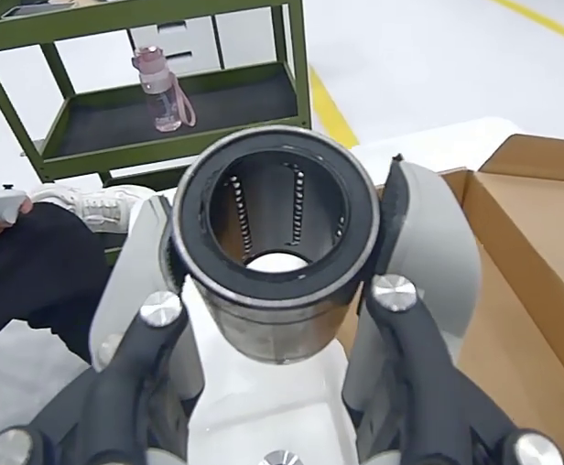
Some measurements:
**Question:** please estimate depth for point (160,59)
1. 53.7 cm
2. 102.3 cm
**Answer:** 2.

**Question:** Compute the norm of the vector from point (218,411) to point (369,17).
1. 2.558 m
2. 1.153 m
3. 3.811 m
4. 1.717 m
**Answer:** 1.

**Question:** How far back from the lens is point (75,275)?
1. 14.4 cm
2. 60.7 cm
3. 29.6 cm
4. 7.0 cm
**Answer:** 2.

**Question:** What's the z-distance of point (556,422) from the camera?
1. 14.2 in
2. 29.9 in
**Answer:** 1.

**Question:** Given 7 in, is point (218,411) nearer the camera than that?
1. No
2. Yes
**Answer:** 1.

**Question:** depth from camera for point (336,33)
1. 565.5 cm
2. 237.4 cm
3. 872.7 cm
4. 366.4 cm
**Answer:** 2.

